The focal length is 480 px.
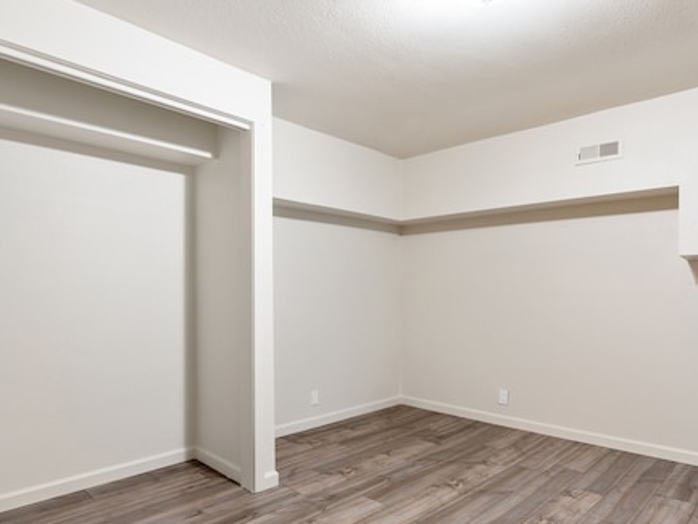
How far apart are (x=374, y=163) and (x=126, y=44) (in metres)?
2.59

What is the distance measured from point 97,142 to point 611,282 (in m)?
3.84

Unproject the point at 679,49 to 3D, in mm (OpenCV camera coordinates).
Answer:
(1828, -1171, 2742)

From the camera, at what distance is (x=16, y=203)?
2.72 meters

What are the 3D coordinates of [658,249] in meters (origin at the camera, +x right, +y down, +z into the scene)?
(2.30, -0.09, 3.59)

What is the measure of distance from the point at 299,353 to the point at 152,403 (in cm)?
133

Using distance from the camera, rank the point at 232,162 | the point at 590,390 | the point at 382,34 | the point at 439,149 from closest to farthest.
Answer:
the point at 382,34
the point at 232,162
the point at 590,390
the point at 439,149

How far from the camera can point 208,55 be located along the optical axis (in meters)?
2.81

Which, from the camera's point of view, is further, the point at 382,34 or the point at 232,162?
the point at 232,162

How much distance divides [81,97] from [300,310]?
2288 millimetres

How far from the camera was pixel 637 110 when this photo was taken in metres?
3.48

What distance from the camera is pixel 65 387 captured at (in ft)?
9.30

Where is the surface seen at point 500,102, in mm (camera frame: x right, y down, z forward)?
(1088, -1140, 3517)

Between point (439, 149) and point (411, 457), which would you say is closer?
point (411, 457)

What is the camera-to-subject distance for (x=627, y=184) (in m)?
3.47

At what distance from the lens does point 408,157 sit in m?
4.88

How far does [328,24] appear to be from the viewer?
2502mm

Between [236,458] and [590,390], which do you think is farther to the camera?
[590,390]

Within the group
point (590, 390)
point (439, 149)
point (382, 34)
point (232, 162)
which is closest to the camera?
point (382, 34)

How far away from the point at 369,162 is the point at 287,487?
296cm

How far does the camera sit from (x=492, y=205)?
13.7 ft

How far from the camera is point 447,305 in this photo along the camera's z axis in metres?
4.81

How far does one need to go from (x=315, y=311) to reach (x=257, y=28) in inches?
97.2
